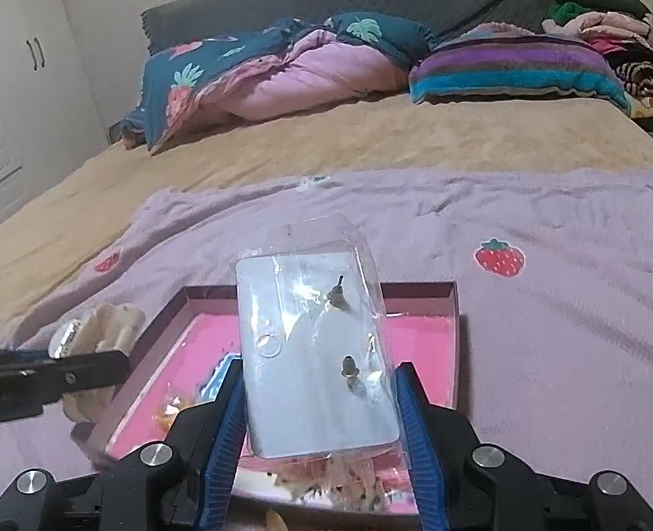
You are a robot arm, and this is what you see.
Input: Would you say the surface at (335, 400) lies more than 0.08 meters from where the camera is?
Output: Yep
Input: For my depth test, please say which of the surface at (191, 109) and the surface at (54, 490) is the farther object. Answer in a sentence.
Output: The surface at (191, 109) is the farther one.
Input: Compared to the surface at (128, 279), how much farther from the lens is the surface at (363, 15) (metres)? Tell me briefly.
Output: Looks like 0.627 meters.
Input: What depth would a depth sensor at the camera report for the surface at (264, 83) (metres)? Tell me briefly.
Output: About 1.251 meters.
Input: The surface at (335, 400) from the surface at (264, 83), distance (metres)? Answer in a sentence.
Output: It comes to 1.304 meters.
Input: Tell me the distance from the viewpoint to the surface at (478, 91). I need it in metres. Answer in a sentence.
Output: The depth is 1.041 meters.
